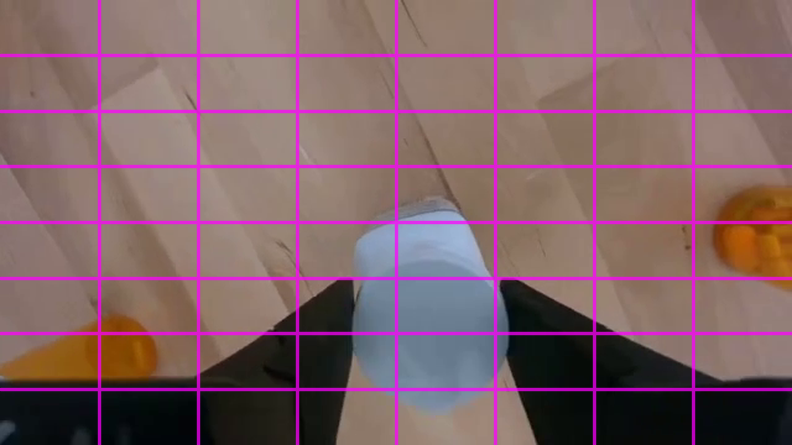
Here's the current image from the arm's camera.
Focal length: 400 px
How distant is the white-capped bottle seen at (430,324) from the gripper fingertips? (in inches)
0.6 inches
